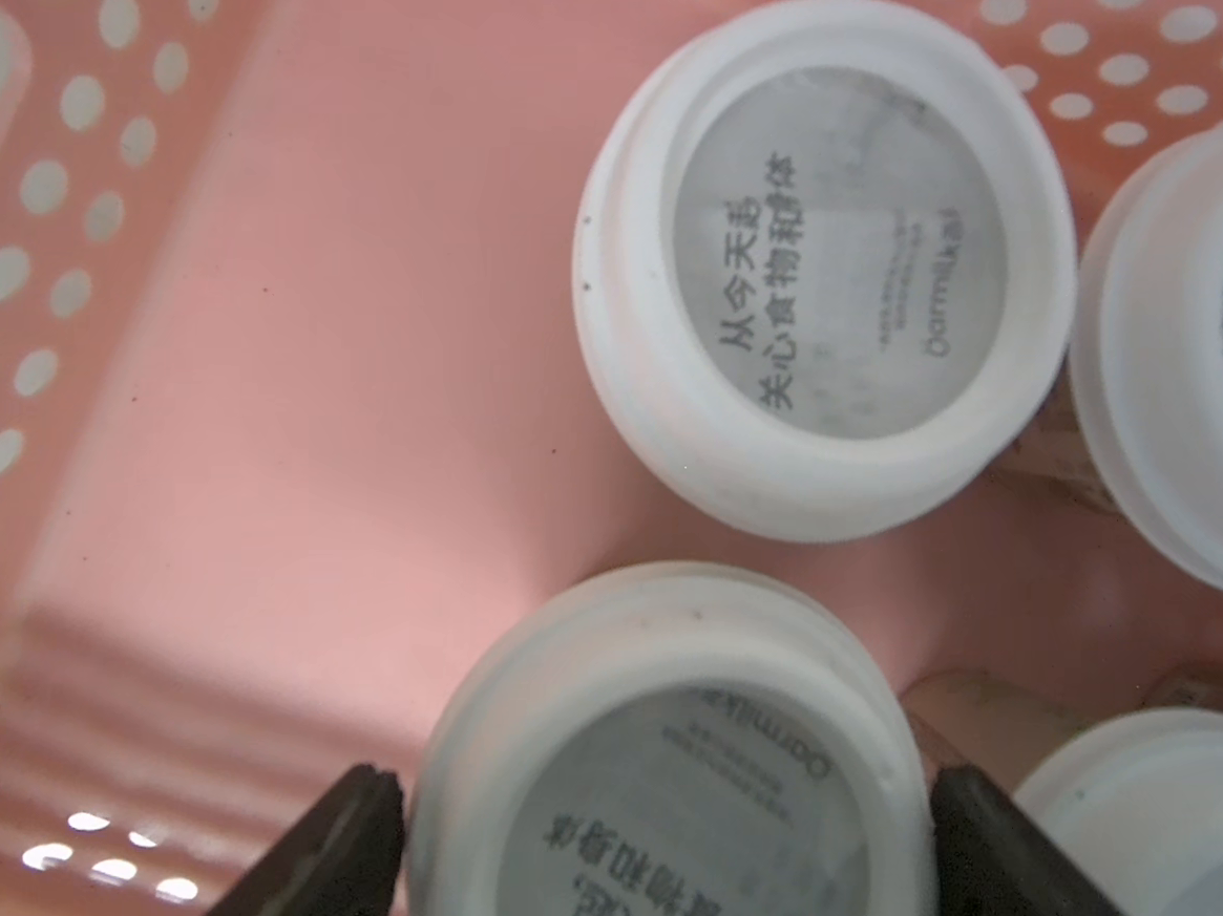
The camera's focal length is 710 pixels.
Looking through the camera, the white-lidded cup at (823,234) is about 3.9 in away.
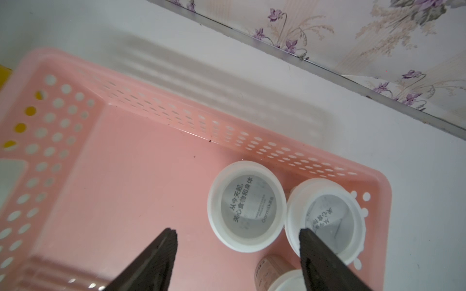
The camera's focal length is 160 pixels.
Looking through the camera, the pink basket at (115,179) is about 7.9 in away.
